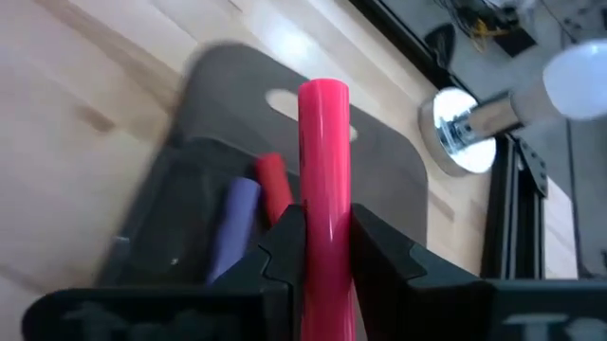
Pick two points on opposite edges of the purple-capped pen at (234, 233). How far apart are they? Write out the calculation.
True size ≈ 1.8 cm
Opposite edges: (219, 229), (249, 237)
Size in pixels = √((249 − 219)² + (237 − 229)²) = 31 px
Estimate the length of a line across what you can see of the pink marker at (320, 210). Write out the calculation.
True size ≈ 1.4 cm
Opposite edges: (305, 210), (349, 210)
Size in pixels = 349 − 305 = 44 px
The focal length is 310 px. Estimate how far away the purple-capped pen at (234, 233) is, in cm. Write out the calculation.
Distance = focal length × true size / size in pixels = 310 × 1.8 / 31 = 18.0 cm
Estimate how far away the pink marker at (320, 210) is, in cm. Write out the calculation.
Distance = focal length × true size / size in pixels = 310 × 1.4 / 44 = 9.9 cm
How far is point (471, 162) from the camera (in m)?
0.32
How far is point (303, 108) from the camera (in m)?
0.10
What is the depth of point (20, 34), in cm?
17.1
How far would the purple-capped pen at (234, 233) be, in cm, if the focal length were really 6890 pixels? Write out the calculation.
Distance = focal length × true size / size in pixels = 6890 × 1.8 / 31 = 400.1 cm
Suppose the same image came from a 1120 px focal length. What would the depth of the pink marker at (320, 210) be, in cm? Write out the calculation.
Distance = focal length × true size / size in pixels = 1120 × 1.4 / 44 = 35.6 cm
